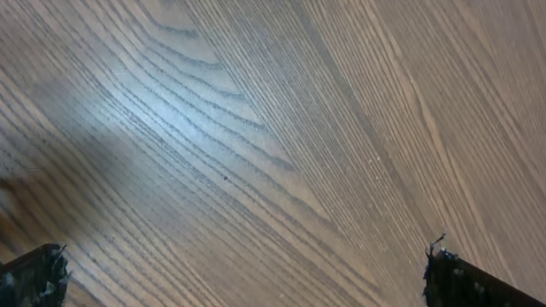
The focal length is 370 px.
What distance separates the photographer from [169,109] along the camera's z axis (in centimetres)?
27.7

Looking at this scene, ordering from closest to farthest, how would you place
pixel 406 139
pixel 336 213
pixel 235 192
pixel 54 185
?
1. pixel 54 185
2. pixel 235 192
3. pixel 336 213
4. pixel 406 139

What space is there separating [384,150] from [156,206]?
0.230 meters

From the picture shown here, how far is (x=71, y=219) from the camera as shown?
0.255 m

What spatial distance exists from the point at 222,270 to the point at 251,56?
179 millimetres

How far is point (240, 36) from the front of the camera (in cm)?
29.6

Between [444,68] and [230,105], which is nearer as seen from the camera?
[230,105]

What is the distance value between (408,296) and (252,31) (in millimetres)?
334

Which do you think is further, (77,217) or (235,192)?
(235,192)

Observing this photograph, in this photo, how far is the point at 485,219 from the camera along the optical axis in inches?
18.87

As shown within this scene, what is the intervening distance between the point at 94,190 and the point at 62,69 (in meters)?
0.086

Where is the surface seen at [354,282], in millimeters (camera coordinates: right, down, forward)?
(82, 130, 389)

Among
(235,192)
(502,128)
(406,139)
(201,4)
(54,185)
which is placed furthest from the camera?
(502,128)

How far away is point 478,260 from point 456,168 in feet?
0.430

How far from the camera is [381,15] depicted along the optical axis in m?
0.361

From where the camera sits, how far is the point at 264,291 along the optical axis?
339mm

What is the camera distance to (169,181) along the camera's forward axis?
284mm

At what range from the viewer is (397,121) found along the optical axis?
0.388 m

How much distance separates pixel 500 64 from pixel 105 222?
1.527ft

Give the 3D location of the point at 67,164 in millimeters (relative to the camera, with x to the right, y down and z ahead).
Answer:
(-141, 8, 249)

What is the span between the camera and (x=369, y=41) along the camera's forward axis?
0.358 meters

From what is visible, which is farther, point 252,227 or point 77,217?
point 252,227

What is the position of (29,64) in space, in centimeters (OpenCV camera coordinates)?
(-15.8, -5.7, 23.0)
